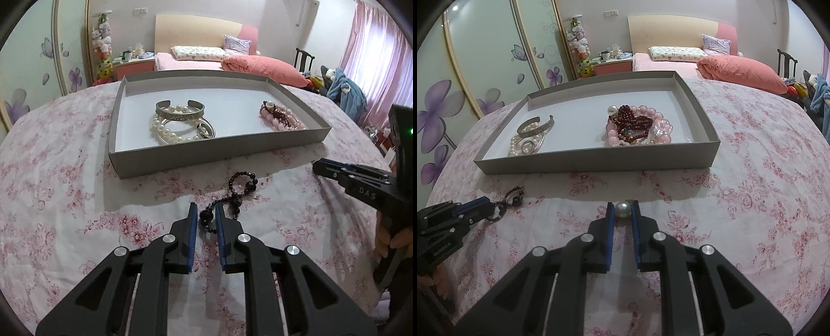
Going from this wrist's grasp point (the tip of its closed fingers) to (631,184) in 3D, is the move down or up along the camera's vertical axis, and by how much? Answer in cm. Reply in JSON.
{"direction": "up", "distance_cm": 2.2}

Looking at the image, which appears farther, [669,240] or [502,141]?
[502,141]

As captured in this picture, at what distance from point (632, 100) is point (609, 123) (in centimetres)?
8.2

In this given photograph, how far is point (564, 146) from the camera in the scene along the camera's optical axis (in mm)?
194

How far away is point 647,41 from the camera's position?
4.913 ft

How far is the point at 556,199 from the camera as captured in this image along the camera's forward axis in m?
0.146

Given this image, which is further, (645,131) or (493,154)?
(493,154)

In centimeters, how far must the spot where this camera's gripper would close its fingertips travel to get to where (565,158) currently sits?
7.3

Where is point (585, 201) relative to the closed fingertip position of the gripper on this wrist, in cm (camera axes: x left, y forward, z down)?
(3.6, 1.1, -0.7)

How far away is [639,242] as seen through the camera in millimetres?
77

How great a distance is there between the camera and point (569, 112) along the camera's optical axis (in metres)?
0.251

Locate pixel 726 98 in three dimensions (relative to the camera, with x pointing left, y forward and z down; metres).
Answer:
(-0.193, 0.230, -0.130)

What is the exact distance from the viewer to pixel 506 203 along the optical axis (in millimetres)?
148

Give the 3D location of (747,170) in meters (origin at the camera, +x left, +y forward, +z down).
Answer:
(-0.135, 0.132, 0.002)

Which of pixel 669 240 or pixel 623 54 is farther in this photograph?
pixel 623 54

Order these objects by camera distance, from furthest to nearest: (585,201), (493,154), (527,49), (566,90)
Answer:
(527,49), (566,90), (493,154), (585,201)

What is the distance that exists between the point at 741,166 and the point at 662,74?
0.699 ft

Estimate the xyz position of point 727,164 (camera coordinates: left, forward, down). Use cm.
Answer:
(-11.0, 14.2, -0.4)

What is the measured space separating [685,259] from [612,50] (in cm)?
226.3

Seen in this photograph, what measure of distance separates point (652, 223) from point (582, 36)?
216.8cm

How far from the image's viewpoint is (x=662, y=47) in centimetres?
144.8

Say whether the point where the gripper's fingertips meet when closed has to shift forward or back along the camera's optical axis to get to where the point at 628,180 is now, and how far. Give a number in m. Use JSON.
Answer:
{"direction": "forward", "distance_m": 0.019}

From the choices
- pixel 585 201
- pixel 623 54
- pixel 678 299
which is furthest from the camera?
pixel 623 54

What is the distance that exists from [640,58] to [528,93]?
1.238m

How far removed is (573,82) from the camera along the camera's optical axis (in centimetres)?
27.7

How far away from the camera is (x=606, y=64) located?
5.189 feet

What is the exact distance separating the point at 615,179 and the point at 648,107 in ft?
0.440
